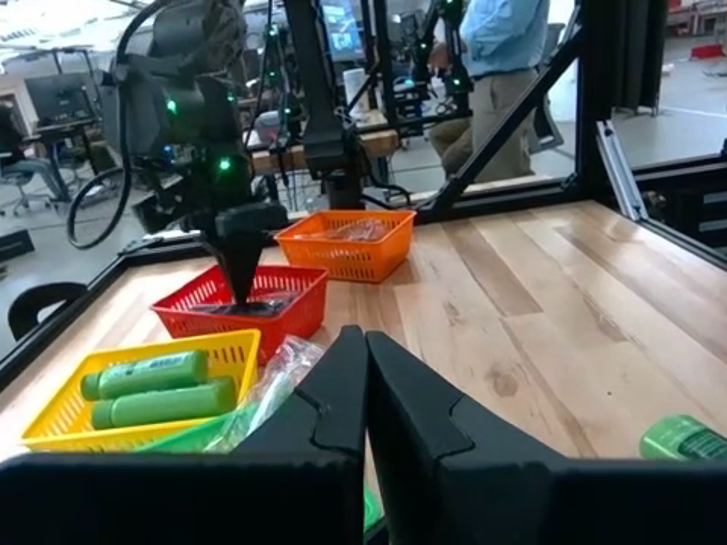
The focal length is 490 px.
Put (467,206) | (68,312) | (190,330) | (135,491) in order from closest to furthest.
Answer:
(135,491), (190,330), (68,312), (467,206)

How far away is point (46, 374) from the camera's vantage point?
52.2 cm

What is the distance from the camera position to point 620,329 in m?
0.445

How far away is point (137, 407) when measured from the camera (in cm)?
35.0

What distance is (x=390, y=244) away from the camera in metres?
0.620

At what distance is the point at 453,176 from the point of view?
813 millimetres

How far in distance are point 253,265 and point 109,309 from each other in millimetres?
326

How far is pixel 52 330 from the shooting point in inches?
23.79

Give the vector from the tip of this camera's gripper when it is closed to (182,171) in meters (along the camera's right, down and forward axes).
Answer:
(-0.162, -0.111, 0.318)

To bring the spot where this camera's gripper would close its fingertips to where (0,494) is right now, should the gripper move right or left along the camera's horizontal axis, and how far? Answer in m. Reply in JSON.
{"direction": "left", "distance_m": 0.026}

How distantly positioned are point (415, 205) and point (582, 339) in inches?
17.62

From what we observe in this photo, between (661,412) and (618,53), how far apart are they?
0.615 m

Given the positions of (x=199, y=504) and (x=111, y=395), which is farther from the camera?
(x=111, y=395)

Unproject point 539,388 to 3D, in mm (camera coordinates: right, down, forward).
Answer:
(135, 89, 389)

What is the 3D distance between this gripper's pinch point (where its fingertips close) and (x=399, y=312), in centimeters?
43.1

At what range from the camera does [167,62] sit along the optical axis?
1.306ft

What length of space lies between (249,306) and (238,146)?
163 millimetres

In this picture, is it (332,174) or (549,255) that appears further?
(332,174)

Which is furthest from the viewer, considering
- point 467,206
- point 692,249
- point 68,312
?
point 467,206

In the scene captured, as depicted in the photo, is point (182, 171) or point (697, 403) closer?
point (697, 403)

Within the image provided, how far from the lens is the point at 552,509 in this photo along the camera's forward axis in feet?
0.119

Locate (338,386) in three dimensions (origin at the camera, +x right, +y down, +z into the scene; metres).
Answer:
(-0.004, 0.018, 0.077)

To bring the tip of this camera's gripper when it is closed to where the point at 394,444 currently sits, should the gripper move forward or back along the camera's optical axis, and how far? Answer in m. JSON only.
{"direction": "back", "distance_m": 0.032}

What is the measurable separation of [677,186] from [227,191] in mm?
729

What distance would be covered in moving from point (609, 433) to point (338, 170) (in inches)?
20.38

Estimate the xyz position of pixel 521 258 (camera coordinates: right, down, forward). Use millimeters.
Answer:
(194, -18, 626)

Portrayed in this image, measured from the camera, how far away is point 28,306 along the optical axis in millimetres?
627
